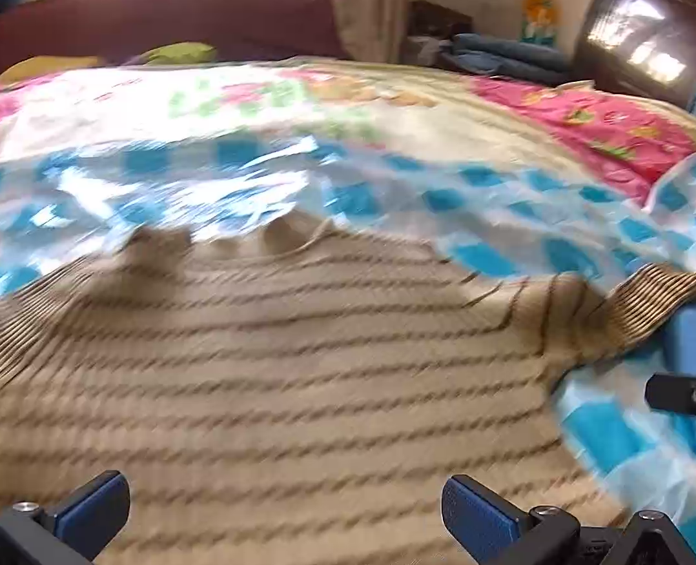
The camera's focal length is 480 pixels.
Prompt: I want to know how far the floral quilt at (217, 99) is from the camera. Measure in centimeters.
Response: 84.8 cm

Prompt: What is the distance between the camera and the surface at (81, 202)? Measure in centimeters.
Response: 46.2 cm

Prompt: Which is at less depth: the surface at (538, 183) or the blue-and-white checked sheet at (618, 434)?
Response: The blue-and-white checked sheet at (618, 434)

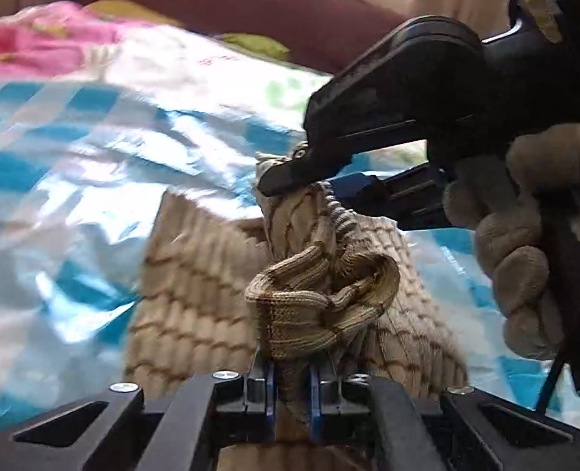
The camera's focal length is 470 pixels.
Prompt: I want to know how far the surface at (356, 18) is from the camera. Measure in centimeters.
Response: 203.6 cm

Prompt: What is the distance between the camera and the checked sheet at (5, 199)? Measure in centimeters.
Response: 30.3 cm

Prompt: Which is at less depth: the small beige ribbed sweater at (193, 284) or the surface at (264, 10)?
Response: The small beige ribbed sweater at (193, 284)

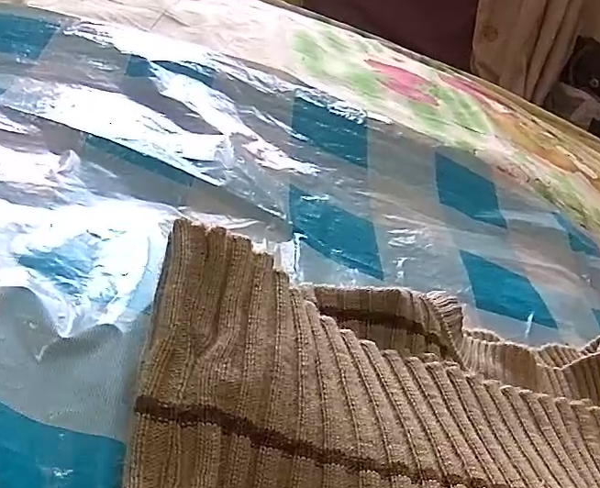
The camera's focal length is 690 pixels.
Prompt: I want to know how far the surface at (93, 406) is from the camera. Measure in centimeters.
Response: 18.4 cm

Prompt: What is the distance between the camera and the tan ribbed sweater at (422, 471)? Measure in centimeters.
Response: 19.2 cm

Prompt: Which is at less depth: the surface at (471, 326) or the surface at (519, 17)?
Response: The surface at (471, 326)

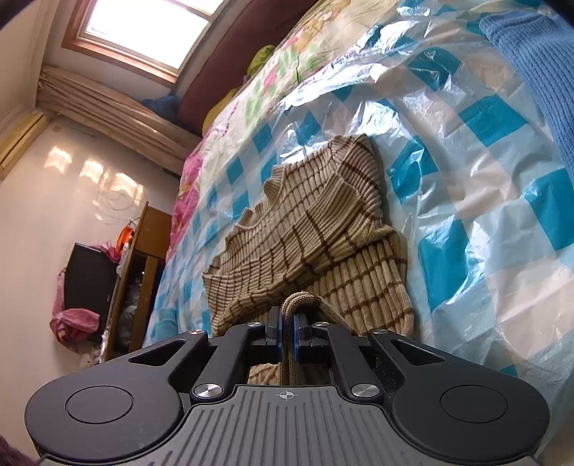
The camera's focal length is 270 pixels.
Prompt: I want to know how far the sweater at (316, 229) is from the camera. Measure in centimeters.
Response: 30.0 cm

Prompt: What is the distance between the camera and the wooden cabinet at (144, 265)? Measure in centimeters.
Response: 152.5 cm

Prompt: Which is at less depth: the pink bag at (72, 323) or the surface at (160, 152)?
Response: The pink bag at (72, 323)

